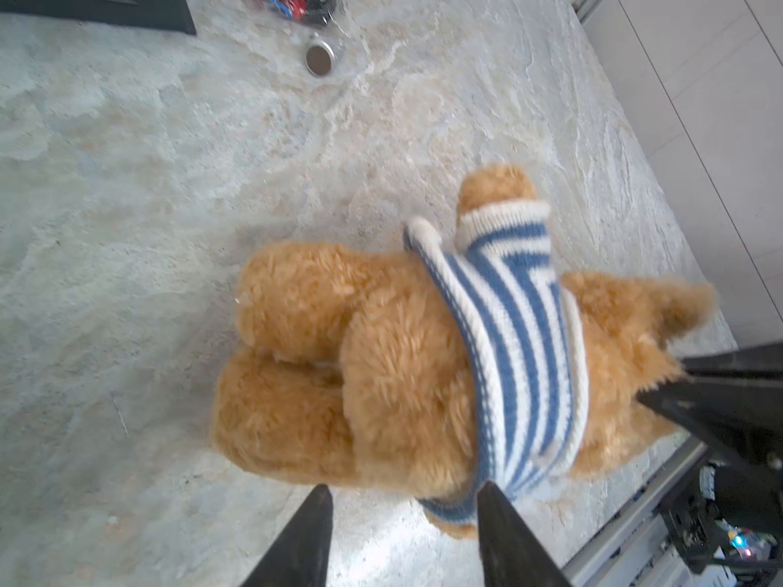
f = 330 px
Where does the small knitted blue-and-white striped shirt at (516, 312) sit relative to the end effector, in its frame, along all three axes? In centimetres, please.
Right 4.9 centimetres, up 2.5 centimetres and forward 6.3 centimetres
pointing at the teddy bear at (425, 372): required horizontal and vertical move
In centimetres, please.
Right 1.0 centimetres and up 0.9 centimetres
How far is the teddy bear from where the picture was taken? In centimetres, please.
13.0 centimetres
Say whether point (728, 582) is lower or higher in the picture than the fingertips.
Lower
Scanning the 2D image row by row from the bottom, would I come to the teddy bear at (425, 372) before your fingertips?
No
